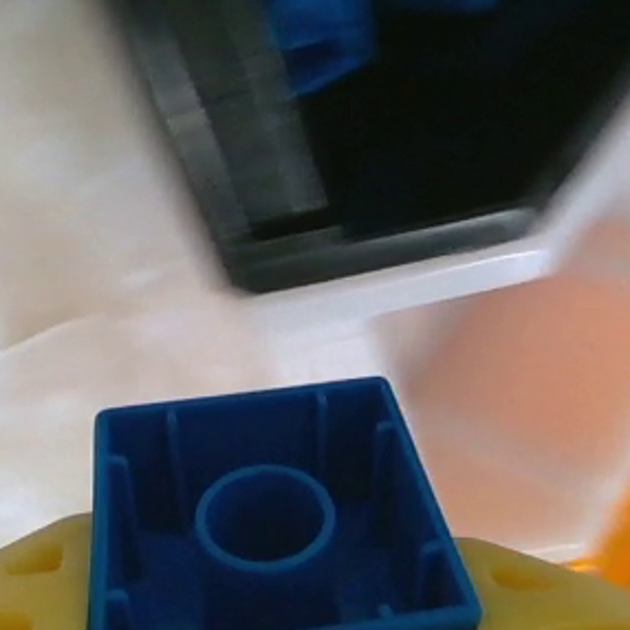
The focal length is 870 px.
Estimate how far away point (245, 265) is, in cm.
18.4
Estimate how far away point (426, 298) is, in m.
0.18
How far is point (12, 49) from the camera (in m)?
0.17
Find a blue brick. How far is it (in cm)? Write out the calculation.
Pixel: (285, 606)
Edges: (89, 605), (461, 561)
Apparent span = √((461 − 89)² + (605 − 561)²) = 375 px
Real span ≈ 3.2 cm
Depth = focal length × real span ÷ apparent span = 870 × 3.2 ÷ 375 = 7.4 cm
